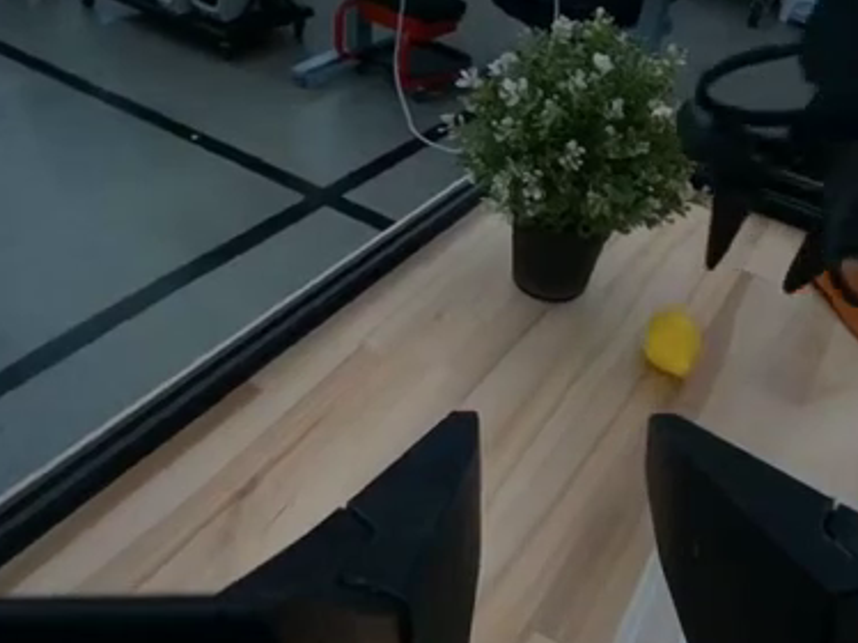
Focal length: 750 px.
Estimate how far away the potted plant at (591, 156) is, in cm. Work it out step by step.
Actual span ≈ 15.2 cm
Opposite edges: (537, 32), (624, 229)
Span in pixels = √((624 − 537)² + (229 − 32)²) = 215 px
Depth = focal length × actual span / span in pixels = 750 × 15.2 / 215 = 53.0 cm
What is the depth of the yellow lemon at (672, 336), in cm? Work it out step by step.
Actual span ≈ 5.2 cm
Opposite edges: (672, 308), (672, 373)
Span in pixels = 373 − 308 = 65 px
Depth = focal length × actual span / span in pixels = 750 × 5.2 / 65 = 60.0 cm
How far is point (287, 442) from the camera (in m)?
0.48
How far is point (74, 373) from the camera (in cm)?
167.9
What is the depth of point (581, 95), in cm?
49.4
